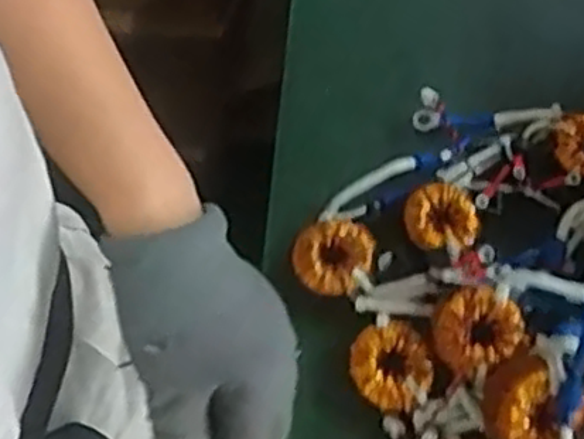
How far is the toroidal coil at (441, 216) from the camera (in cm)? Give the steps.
Endpoints: (403, 216), (479, 216)
Physical size ≈ 5.6 cm
Apparent size = 479 − 403 = 76 px
Focal length ≈ 860 px
Depth = focal length × physical size / apparent size = 860 × 5.6 / 76 = 63.4 cm
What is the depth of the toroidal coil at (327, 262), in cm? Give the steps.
Endpoints: (290, 255), (375, 255)
Physical size ≈ 6.1 cm
Apparent size = 375 − 290 = 85 px
Depth = focal length × physical size / apparent size = 860 × 6.1 / 85 = 61.7 cm
